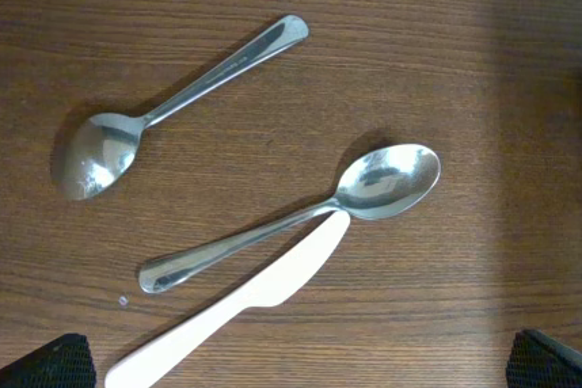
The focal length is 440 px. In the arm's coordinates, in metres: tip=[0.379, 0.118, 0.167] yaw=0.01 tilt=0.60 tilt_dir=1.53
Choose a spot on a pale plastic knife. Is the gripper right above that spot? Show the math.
Pale plastic knife: pixel (267, 289)
Where the gripper would land: (293, 295)
Offset right in the picture: about -0.016 m
Offset up in the picture: about 0.003 m
Picture right, in the arm's axes = (cos(yaw), sin(yaw)) = (cos(0.01), sin(0.01)) = (1.000, 0.010)
Picture up, in the arm's axes = (-sin(yaw), cos(yaw)) = (-0.010, 1.000)
Move = offset right * picture right + offset up * picture up = -0.016 * (1.000, 0.010) + 0.003 * (-0.010, 1.000) = (-0.016, 0.003) m
New position = tip + move = (0.379, 0.118) + (-0.016, 0.003) = (0.363, 0.121) m
Length of the move = sqrt((-0.016)^2 + 0.003^2) = 0.016 m
Lined up (within 0.02 m)? 0.016 < 0.02, so yes
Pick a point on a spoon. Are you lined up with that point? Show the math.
Spoon: pixel (388, 179)
Where the gripper would land: (293, 295)
Offset right in the picture: about 0.060 m
Offset up in the picture: about 0.072 m
Picture right, in the arm's axes = (cos(yaw), sin(yaw)) = (cos(0.01), sin(0.01)) = (1.000, 0.010)
Picture up, in the arm's axes = (-sin(yaw), cos(yaw)) = (-0.010, 1.000)
Move = offset right * picture right + offset up * picture up = 0.060 * (1.000, 0.010) + 0.072 * (-0.010, 1.000) = (0.059, 0.073) m
New position = tip + move = (0.379, 0.118) + (0.059, 0.073) = (0.438, 0.191) m
Length of the move = sqrt(0.059^2 + 0.073^2) = 0.094 m
Lined up (within 0.02 m)? 0.094 >= 0.02, so no
